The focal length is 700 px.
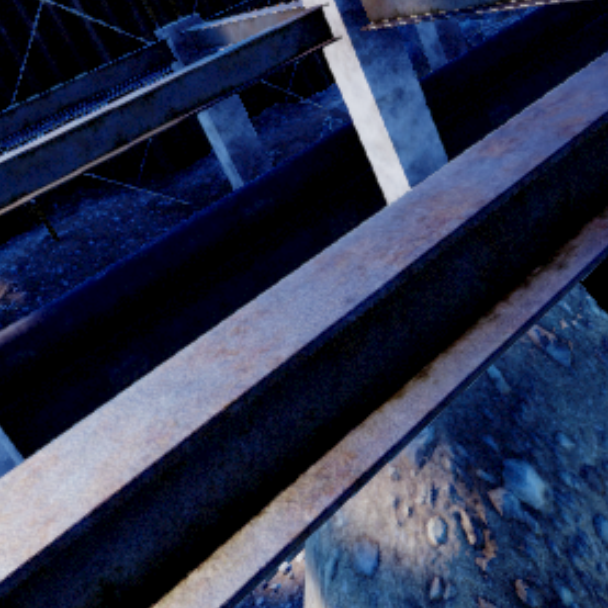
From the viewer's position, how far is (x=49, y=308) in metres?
8.69

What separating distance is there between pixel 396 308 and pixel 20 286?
40.6 ft

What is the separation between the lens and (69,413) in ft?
28.0

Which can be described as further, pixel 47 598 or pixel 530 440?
pixel 530 440

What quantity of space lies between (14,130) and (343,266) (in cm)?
998

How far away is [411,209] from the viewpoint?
6.04 ft

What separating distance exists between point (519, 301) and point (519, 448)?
2293 mm

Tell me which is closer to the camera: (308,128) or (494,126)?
(494,126)

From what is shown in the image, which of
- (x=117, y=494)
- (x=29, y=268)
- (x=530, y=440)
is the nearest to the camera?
(x=117, y=494)

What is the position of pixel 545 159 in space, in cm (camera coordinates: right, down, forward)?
(64, -38, 174)

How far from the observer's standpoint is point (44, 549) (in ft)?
4.47

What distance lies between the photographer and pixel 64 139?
6.05 metres

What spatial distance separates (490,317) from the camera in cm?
192

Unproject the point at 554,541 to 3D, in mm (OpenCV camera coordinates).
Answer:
(1339, 1208, 3856)

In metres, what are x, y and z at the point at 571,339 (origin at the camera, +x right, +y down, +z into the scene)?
(1.72, 0.21, 4.41)

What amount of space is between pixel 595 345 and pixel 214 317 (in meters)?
5.45

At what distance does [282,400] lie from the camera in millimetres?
1701

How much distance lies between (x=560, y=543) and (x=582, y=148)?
2576 mm

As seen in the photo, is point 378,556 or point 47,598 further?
point 378,556

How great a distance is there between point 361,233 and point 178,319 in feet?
23.8

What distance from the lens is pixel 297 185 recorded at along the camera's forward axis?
953cm

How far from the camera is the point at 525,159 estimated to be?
179 cm

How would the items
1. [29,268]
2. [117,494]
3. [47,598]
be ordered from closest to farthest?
[117,494]
[47,598]
[29,268]
